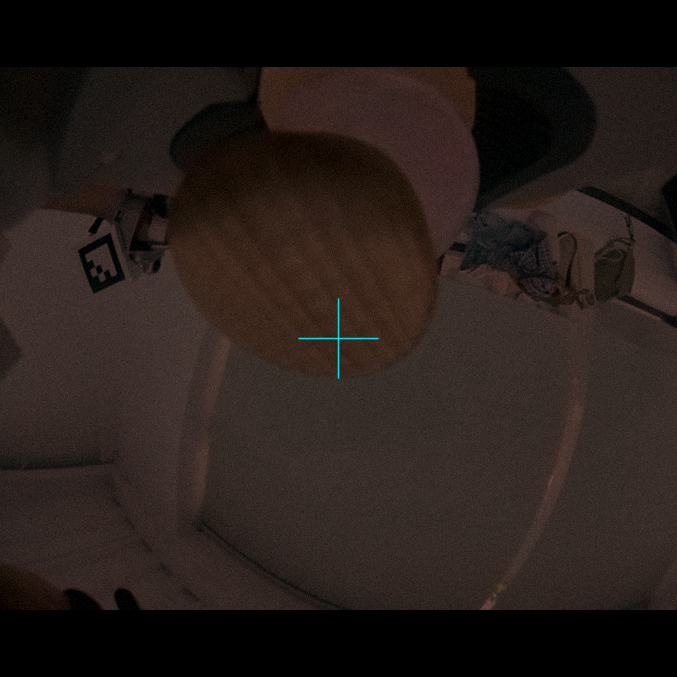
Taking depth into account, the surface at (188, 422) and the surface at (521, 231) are 178 cm apart.
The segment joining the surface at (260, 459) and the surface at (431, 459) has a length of 83 cm.
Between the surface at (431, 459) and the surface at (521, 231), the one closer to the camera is the surface at (521, 231).
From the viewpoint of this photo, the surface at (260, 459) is 103 cm away.
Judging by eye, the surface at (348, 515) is 87 cm from the camera.
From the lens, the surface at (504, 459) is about 69 cm away.
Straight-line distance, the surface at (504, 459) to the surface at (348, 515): 74 cm.
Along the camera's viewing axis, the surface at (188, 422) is 104 cm out.
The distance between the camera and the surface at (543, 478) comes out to 61 cm.
